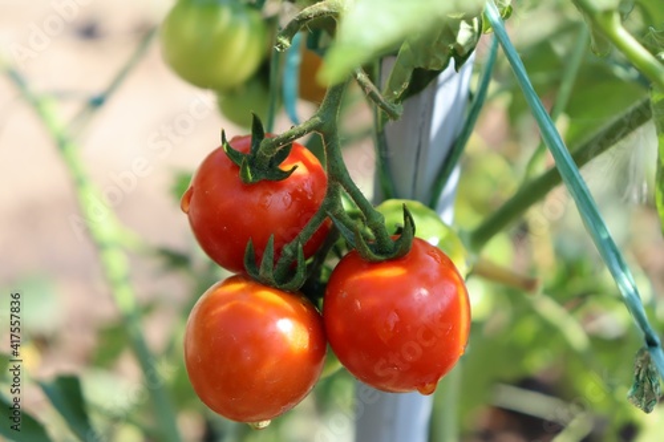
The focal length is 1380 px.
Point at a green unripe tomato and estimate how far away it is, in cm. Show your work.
Position in the image: (428, 228)
Opposite edges: (385, 201), (468, 258)
Apparent size = √((468 - 385)² + (258 - 201)²) = 101 px
Physical size ≈ 3.0 cm
Distance = focal length × physical size / apparent size = 1380 × 3.0 / 101 = 41.0 cm
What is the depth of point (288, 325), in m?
0.375
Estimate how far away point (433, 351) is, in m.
0.373
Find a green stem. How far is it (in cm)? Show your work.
Position in the image: (554, 175)
Opposite edges: (468, 244), (648, 105)
Apparent size = √((648 - 468)² + (244 - 105)²) = 227 px
Physical size ≈ 7.3 cm
Distance = focal length × physical size / apparent size = 1380 × 7.3 / 227 = 44.4 cm
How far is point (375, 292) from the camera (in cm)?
37.1
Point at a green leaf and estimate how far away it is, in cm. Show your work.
Position in the image: (432, 53)
Opposite edges: (384, 92), (478, 21)
Apparent size = √((478 - 384)² + (92 - 21)²) = 118 px
Physical size ≈ 3.1 cm
Distance = focal length × physical size / apparent size = 1380 × 3.1 / 118 = 36.3 cm
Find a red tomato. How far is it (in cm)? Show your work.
Position in the image: (397, 317)
Opposite edges: (323, 311), (469, 325)
Apparent size = √((469 - 323)² + (325 - 311)²) = 147 px
Physical size ≈ 4.0 cm
Distance = focal length × physical size / apparent size = 1380 × 4.0 / 147 = 37.6 cm
